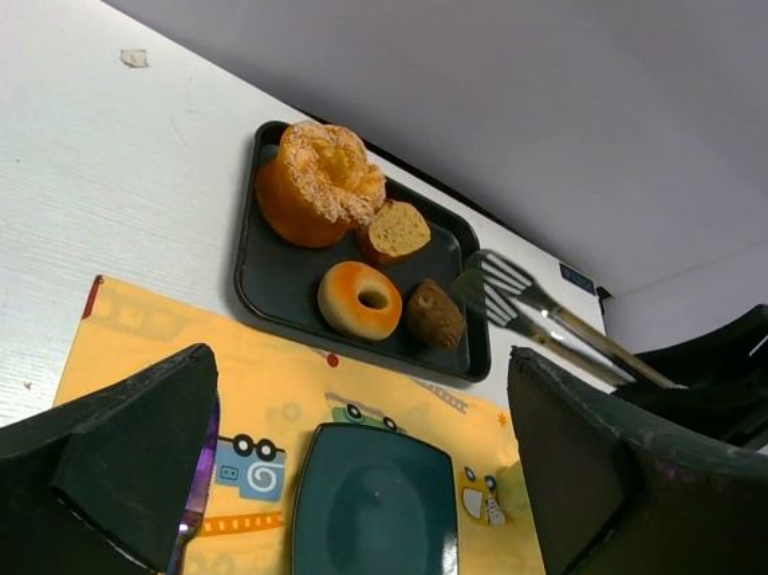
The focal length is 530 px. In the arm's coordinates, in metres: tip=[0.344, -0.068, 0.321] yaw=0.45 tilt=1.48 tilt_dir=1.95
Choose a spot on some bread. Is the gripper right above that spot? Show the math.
Bread: at (359, 300)
Spot straight below the gripper: (81, 509)
Gap right in the picture ≈ 0.204 m
Gap up in the picture ≈ 0.234 m
Picture right, in the arm's axes = (cos(yaw), sin(yaw)) = (cos(0.45), sin(0.45)) = (0.900, 0.435)
Picture up, in the arm's axes = (-sin(yaw), cos(yaw)) = (-0.435, 0.900)
Move = gap right * picture right + gap up * picture up = 0.204 * (0.900, 0.435) + 0.234 * (-0.435, 0.900) = (0.082, 0.299) m
Goal = tip + move = (0.344, -0.068) + (0.082, 0.299) = (0.426, 0.231) m
Distance to move = sqrt(0.082^2 + 0.299^2) = 0.310 m
Lined up (within 0.02 m)? 0.310 >= 0.02, so no
